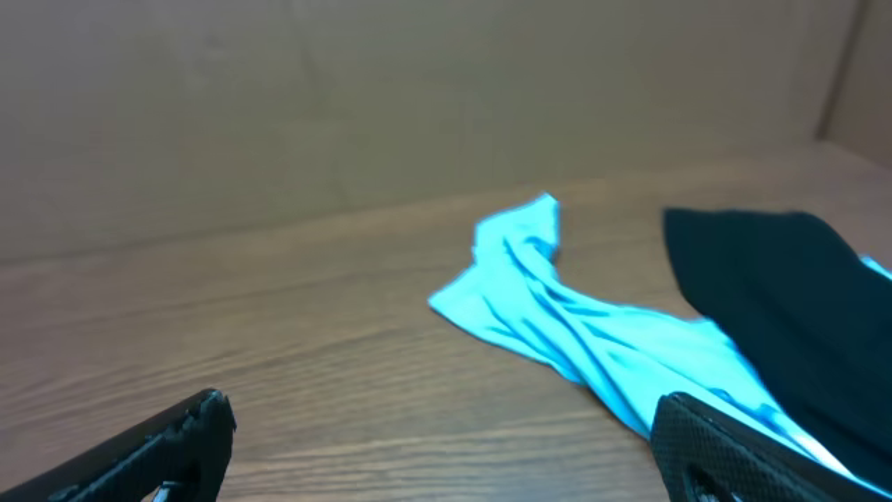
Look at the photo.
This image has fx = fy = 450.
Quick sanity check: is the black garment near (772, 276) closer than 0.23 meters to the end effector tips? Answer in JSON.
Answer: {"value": false}
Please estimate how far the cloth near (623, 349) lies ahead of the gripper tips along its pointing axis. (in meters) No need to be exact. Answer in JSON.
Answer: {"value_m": 0.21}
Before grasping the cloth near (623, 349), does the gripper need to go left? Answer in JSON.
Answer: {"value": false}
